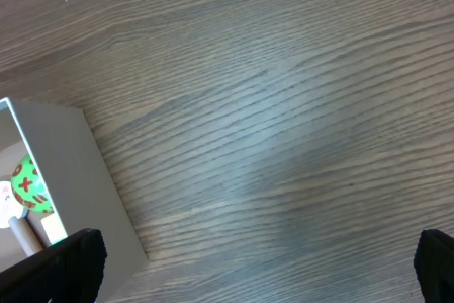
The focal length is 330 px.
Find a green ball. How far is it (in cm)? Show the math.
Location: (29, 191)
Edges: (17, 165), (39, 212)
Size in pixels = sqrt((39 - 17)**2 + (212 - 165)**2) = 52 px
Physical size ~ 4.8 cm
Depth = focal length * physical size / size in pixels = 330 * 4.8 / 52 = 30.5 cm
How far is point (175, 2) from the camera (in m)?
0.365
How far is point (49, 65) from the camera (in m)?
0.373
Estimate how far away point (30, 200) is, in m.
0.301
